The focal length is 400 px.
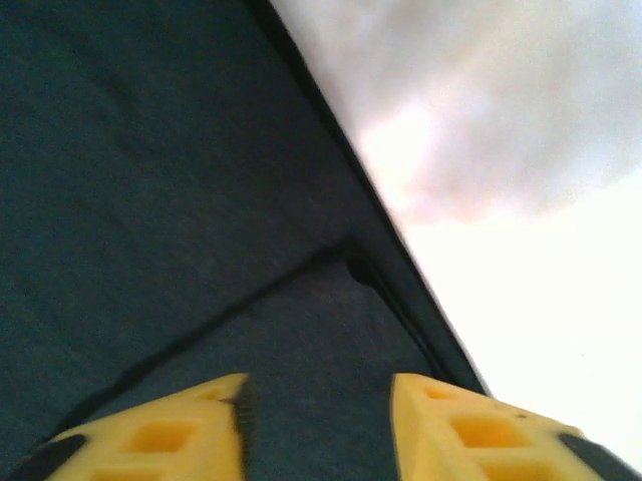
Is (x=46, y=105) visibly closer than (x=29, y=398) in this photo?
Yes

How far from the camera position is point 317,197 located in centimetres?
12.5

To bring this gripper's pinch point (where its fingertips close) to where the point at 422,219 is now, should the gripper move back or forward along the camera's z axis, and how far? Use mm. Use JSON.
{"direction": "forward", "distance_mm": 29}

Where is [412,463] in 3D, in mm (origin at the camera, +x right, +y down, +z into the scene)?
(18, 42, 76)

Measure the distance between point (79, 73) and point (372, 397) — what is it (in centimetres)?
15.6

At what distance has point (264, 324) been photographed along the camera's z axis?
158 millimetres

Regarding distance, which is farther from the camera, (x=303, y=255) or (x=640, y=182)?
(x=303, y=255)

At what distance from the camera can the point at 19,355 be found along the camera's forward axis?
0.23 meters

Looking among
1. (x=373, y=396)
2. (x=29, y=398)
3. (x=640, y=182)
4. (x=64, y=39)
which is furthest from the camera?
(x=29, y=398)

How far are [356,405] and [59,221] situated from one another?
0.495 ft

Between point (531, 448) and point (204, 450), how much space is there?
0.05 m

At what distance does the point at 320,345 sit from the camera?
15.3 centimetres

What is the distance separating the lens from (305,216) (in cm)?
12.9

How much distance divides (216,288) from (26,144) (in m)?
0.10

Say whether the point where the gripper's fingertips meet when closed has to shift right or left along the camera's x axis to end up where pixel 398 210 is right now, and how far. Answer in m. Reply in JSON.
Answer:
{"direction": "right", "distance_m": 0.024}

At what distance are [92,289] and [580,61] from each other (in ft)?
0.67

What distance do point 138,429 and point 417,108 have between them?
101 millimetres

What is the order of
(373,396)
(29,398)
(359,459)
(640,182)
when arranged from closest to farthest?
(640,182) → (373,396) → (359,459) → (29,398)

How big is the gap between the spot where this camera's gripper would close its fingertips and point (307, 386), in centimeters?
7.7

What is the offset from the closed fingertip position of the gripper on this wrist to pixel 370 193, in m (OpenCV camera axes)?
(0.015, -0.051, 0.029)

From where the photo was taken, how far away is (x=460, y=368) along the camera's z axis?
137 mm

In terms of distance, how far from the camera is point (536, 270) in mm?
117

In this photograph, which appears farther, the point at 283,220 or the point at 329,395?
the point at 329,395

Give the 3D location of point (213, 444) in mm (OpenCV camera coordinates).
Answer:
(-18, 33, 64)

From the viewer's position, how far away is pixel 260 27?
11.1 centimetres

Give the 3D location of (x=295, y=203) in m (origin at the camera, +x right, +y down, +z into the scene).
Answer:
(-0.008, -0.013, 0.128)

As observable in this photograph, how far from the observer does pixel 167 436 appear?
0.07 meters
